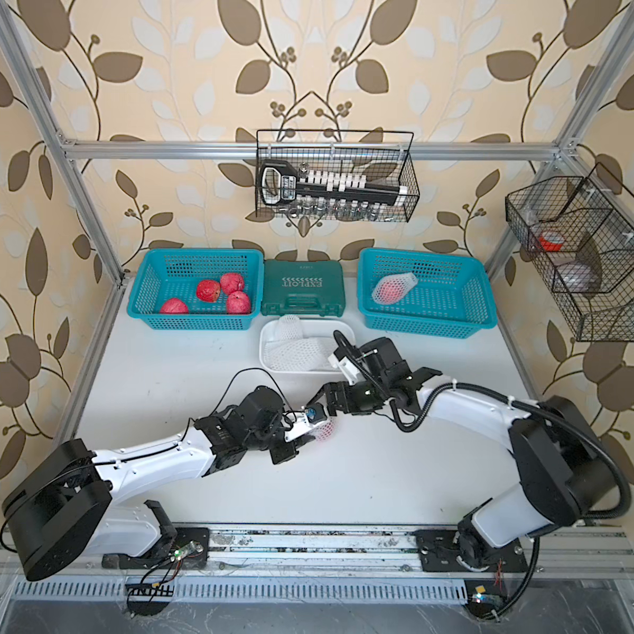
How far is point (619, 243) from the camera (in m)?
0.749
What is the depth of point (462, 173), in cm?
99.8
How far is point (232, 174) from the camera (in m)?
1.004
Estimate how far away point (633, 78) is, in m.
0.765
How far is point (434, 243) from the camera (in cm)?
116.7
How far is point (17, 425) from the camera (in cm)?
81.7
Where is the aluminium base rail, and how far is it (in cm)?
(190, 552), 74.1 cm
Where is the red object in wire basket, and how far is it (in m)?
(551, 241), 0.823 m
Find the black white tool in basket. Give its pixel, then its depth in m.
(311, 191), 0.859 m
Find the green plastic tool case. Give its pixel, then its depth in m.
(290, 287), 1.140 m
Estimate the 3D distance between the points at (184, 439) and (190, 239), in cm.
72.9
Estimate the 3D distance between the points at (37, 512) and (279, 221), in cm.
88.0
